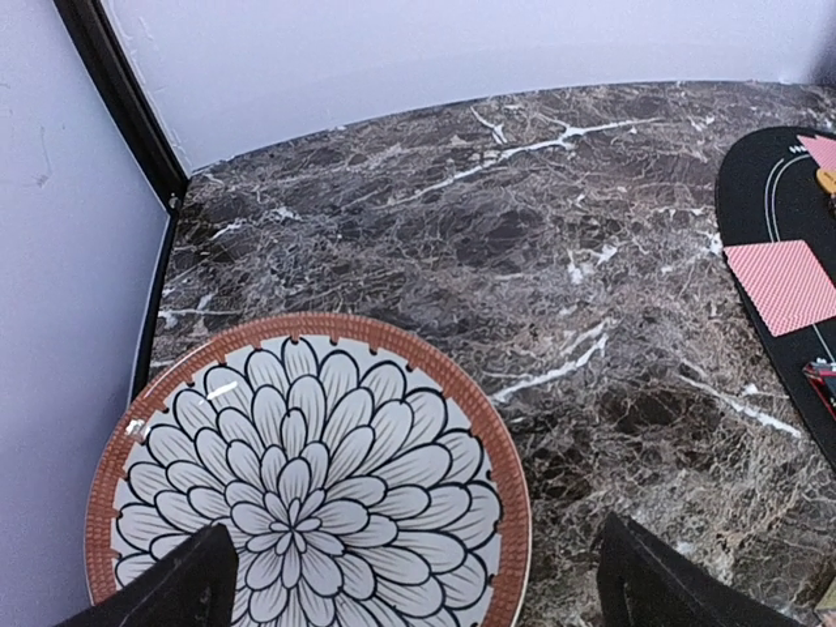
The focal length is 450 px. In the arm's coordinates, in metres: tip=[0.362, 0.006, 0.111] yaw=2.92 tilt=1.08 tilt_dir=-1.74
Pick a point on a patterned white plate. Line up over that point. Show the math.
Patterned white plate: pixel (355, 464)
Going straight down, the gripper lands at: (439, 577)
Offset right in the picture ≈ -0.038 m
Offset up in the picture ≈ 0.054 m
Picture right, in the arm's axes = (cos(yaw), sin(yaw)) = (cos(2.92), sin(2.92)) = (-0.976, 0.220)
Picture up, in the arm's axes = (-sin(yaw), cos(yaw)) = (-0.220, -0.976)
Move = offset right × picture right + offset up × picture up = -0.038 × (-0.976, 0.220) + 0.054 × (-0.220, -0.976) = (0.025, -0.061) m
New position = tip + move = (0.362, 0.006) + (0.025, -0.061) = (0.387, -0.055) m
Distance to move = √(0.025² + (-0.061)²) = 0.066 m
Already lined up (within 0.02 m)? 0.066 ≥ 0.02, so no
